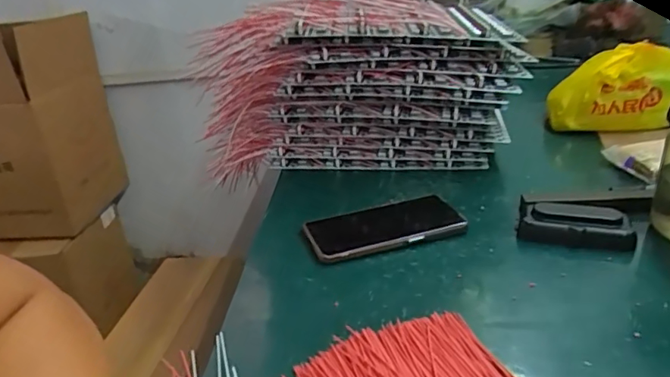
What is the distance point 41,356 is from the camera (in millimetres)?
276

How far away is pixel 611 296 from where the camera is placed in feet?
1.419

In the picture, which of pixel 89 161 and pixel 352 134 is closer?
pixel 352 134

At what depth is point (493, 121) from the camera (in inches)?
24.89

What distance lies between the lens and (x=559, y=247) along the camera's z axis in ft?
1.633

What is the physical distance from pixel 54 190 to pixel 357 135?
37.75 inches

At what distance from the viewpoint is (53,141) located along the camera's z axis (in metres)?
1.303

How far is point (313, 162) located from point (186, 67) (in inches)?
28.07

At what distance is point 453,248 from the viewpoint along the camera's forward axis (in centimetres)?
51.6

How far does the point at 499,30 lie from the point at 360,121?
0.649ft

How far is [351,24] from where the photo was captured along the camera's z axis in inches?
24.60

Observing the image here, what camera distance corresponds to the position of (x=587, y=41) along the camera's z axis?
101.0 cm

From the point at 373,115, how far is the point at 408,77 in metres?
0.066

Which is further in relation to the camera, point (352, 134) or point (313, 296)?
point (352, 134)

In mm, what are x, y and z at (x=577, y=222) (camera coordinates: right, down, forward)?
(235, 33, 497)

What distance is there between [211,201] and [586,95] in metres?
1.127

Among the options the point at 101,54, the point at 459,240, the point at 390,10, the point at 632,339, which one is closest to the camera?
the point at 632,339

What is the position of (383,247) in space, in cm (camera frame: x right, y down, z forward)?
(4.8, 5.8, 50.9)

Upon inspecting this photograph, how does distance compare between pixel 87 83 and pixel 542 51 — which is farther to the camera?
pixel 87 83

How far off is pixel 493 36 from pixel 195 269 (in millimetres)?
552

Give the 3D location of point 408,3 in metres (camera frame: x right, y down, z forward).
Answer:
(0.097, -0.242, 0.681)

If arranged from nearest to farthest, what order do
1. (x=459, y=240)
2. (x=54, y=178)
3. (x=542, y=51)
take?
(x=459, y=240) → (x=542, y=51) → (x=54, y=178)

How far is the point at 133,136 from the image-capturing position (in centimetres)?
155.5
